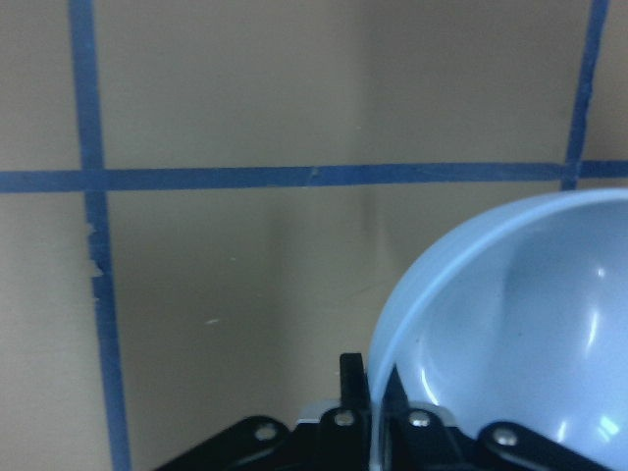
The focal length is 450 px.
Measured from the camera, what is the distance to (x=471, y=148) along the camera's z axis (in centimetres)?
23.5

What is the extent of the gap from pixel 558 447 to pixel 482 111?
6.75 inches

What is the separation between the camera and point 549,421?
0.194 meters

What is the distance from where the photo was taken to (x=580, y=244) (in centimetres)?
18.0

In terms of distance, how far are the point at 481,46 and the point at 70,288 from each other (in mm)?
233

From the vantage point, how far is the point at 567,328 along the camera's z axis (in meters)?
0.193

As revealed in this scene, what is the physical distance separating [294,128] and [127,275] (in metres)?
0.110

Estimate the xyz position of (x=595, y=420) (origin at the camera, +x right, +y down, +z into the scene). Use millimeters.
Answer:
(117, 77, 190)

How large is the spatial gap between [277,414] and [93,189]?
15.5 cm

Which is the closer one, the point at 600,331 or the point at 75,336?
the point at 600,331

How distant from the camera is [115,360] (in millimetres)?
235

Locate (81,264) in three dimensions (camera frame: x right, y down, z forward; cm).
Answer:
(-11.3, 1.3, 22.0)

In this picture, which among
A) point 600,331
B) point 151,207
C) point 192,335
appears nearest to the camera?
point 600,331

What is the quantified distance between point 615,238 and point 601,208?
0.057 ft

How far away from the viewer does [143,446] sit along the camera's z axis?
0.825ft

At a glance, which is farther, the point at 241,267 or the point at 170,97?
the point at 241,267

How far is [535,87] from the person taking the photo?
23.1cm

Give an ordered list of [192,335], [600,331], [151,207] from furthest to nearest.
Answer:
1. [192,335]
2. [151,207]
3. [600,331]

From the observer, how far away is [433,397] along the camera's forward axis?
19.1 centimetres

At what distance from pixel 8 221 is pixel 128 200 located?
54 millimetres

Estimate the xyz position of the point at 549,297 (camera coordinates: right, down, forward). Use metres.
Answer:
(0.098, 0.025, 0.192)

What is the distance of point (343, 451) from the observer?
0.102 meters

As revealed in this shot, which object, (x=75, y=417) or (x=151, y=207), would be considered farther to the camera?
(x=75, y=417)
